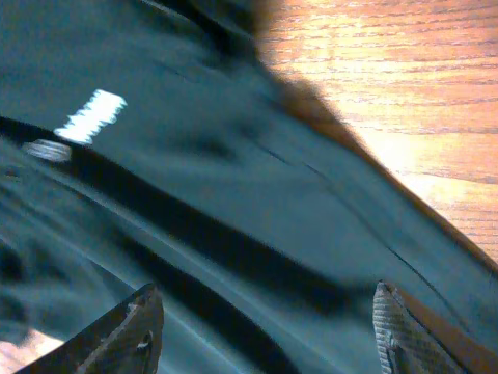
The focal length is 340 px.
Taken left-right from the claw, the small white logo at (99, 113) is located 136mm left.
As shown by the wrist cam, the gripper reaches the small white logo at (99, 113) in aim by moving up.
